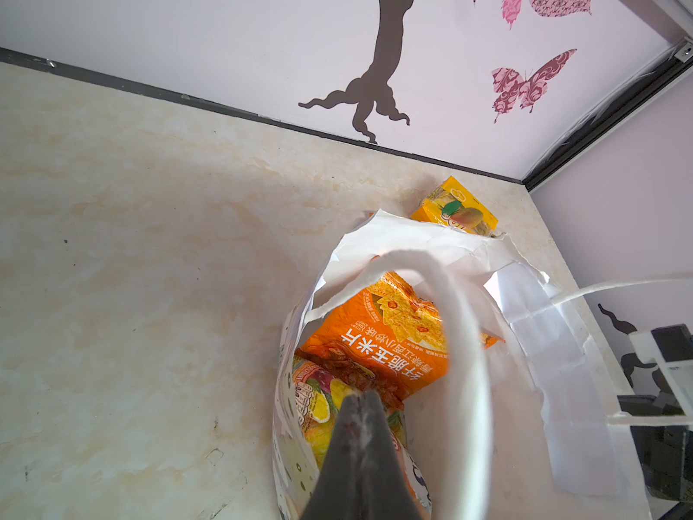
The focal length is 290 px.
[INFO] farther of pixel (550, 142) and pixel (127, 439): pixel (550, 142)
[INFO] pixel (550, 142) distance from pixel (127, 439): 1038 millimetres
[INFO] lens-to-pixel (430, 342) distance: 262 millimetres
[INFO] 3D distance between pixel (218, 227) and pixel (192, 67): 270 millimetres
